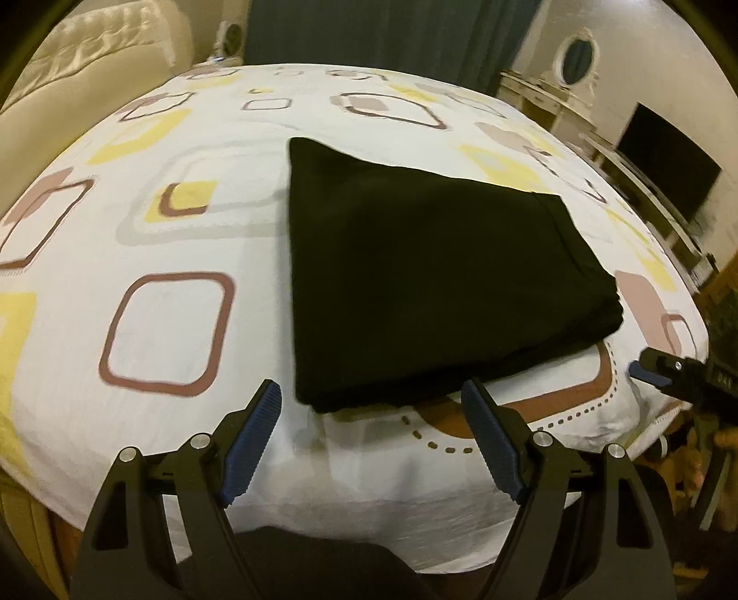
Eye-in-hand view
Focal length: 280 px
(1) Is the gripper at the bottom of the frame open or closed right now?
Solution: The gripper is open, with its two fingers apart.
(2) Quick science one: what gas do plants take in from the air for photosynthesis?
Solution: Plants take in carbon dioxide for photosynthesis.
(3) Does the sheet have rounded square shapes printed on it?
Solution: Yes, it does.
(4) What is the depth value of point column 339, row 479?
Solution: 13.0 centimetres.
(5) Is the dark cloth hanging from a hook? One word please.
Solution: No
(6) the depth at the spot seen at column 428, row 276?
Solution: 16.1 centimetres.
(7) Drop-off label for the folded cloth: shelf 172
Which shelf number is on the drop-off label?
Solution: The drop-off label says shelf 172.
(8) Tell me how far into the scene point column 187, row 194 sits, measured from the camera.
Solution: 24.6 centimetres.
